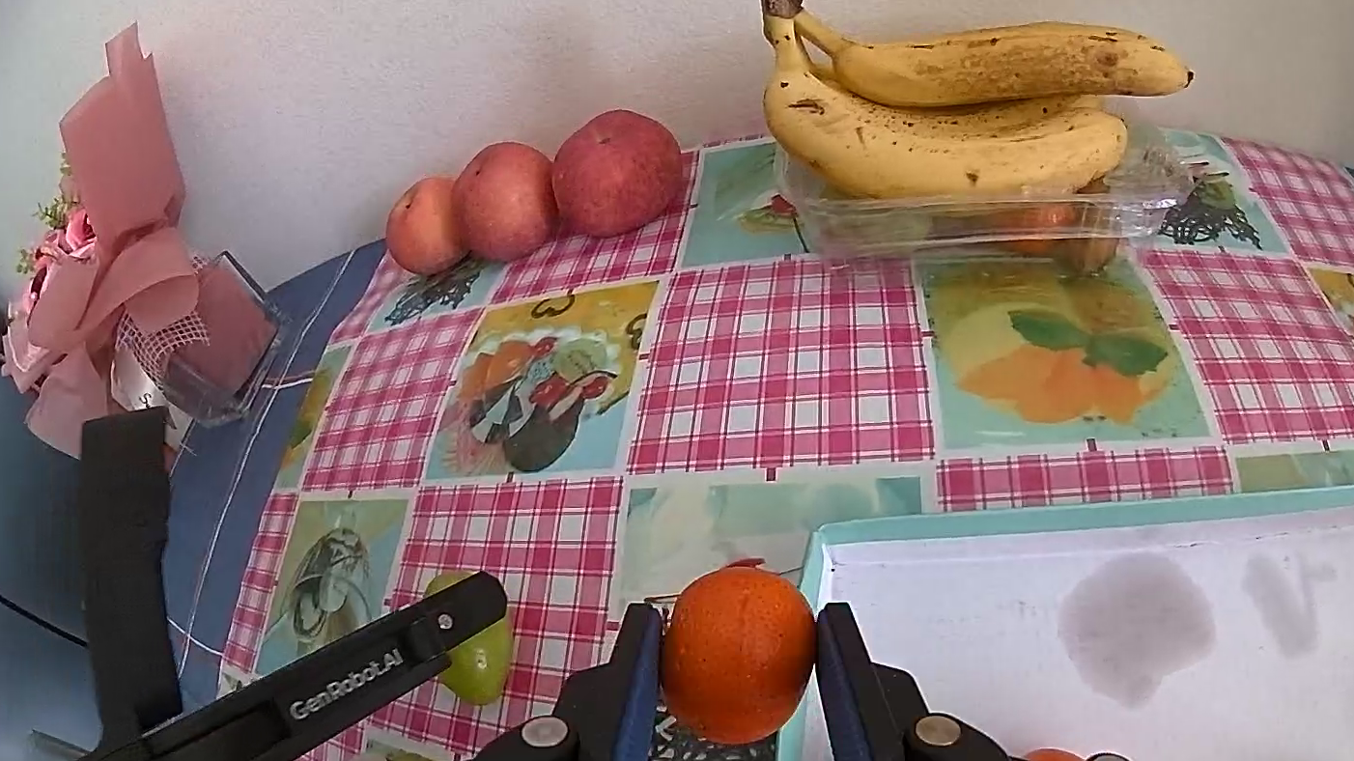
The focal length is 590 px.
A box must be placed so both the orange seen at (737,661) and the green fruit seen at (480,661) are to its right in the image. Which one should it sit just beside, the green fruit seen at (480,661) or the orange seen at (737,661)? The green fruit
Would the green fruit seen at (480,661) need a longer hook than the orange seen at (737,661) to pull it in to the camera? Yes
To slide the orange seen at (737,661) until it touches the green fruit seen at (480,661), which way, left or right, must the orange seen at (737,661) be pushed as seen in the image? Left
